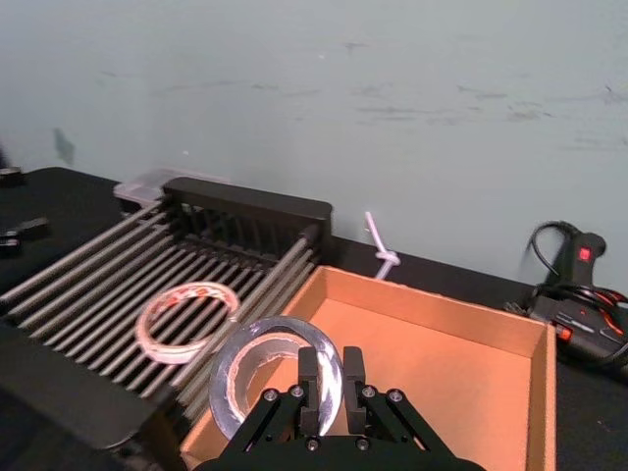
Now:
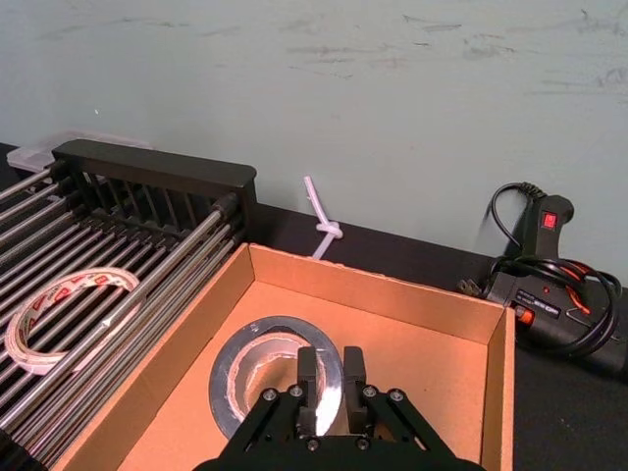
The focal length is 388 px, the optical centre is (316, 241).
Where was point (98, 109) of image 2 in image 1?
[189, 151]
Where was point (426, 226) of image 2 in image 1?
[473, 256]
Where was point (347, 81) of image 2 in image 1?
[409, 135]
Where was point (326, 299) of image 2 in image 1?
[388, 315]
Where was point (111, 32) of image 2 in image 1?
[210, 92]
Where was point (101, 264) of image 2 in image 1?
[198, 279]
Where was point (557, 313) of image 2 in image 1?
[592, 332]
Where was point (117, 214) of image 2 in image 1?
[207, 239]
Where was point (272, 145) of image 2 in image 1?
[339, 185]
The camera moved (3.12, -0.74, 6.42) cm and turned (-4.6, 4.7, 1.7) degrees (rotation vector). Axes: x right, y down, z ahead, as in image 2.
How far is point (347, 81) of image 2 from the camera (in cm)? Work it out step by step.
In image 1: (409, 135)
Lens distortion: small
With the camera's turn undone = (409, 135) rotated by (4.6, -4.7, -1.7) degrees = (374, 100)
Shift in x = 374 - 347 = 27 px
Pixels from centre = 374 - 316 = 58 px
Depth = (focal length * move right - pixels from centre * move ahead) / shift = (388 * 3.12 - 58 * 6.42) / 27 = (1210.56 - 372.36) / 27 = 838.2 / 27 = 31.0 cm
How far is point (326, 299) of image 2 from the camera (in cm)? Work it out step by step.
In image 1: (388, 315)
Lens distortion: small
With the camera's turn undone = (388, 315) rotated by (4.6, -4.7, -1.7) degrees = (356, 281)
Shift in x = 356 - 326 = 30 px
Pixels from centre = 356 - 316 = 40 px
Depth = (focal length * move right - pixels from centre * move ahead) / shift = (388 * 3.12 - 40 * 6.42) / 30 = (1210.56 - 256.8) / 30 = 953.76 / 30 = 31.8 cm
